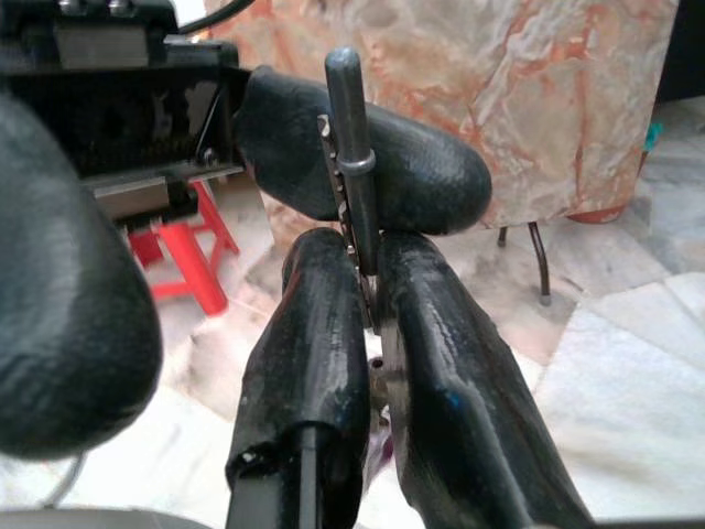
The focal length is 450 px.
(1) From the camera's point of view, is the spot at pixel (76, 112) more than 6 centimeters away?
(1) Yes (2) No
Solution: (1) Yes
